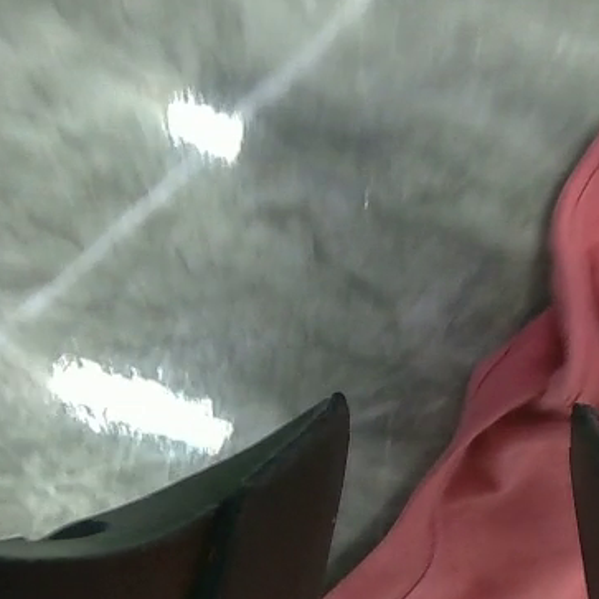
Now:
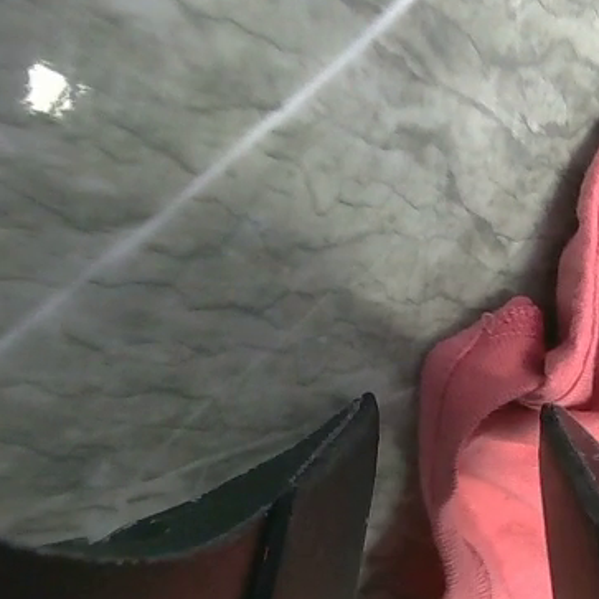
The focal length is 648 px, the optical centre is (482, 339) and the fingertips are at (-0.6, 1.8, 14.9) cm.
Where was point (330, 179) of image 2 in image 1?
[198, 248]
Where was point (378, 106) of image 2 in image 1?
[235, 191]
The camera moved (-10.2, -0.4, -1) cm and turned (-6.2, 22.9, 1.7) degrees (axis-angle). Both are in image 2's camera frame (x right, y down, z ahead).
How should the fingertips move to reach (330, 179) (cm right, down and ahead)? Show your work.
Same point in image 1: (198, 248)
Lens distortion: small
Corrected for the turn = (198, 248) rotated by (6.2, -22.9, -1.7) degrees = (-223, 147)
Shift in x = -223 − 330 = -553 px
Pixels from centre = -223 − 482 = -705 px
Depth = (focal length × move right − pixels from centre × move ahead) / shift = (648 × (-10.2) − (-705) × (-1)) / (-553) = (-6609.6 − 705) / (-553) = -7314.6 / (-553) = 13.2 cm
Right of the camera = (x − centre x) × depth / focal length = (330 − 482) × 13.2 / 648 = -3.1 cm
Down from the camera = (y − centre y) × depth / focal length = (179 − 339) × 13.2 / 648 = -3.3 cm
From the fingertips = (right, down, depth) − fingertips = (-3.1, -3.3, 13.2) − (-0.6, 1.8, 14.9) = (-2.5, -5.1, -1.7) cm
Between the fingers? no
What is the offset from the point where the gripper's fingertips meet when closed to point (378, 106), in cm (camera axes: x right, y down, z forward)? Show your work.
Same point in image 1: (235, 191)
Lens distortion: small
Corrected for the turn = (235, 191) rotated by (6.2, -22.9, -1.7) degrees = (-166, 71)
Shift in x = -166 − 378 = -544 px
Pixels from centre = -166 − 482 = -648 px
Depth = (focal length × move right − pixels from centre × move ahead) / shift = (648 × (-10.2) − (-648) × (-1)) / (-544) = (-6609.6 − 648) / (-544) = -7257.6 / (-544) = 13.3 cm
Right of the camera = (x − centre x) × depth / focal length = (378 − 482) × 13.3 / 648 = -2.1 cm
Down from the camera = (y − centre y) × depth / focal length = (106 − 339) × 13.3 / 648 = -4.8 cm
From the fingertips = (right, down, depth) − fingertips = (-2.1, -4.8, 13.3) − (-0.6, 1.8, 14.9) = (-1.5, -6.6, -1.6) cm
Between the fingers? no
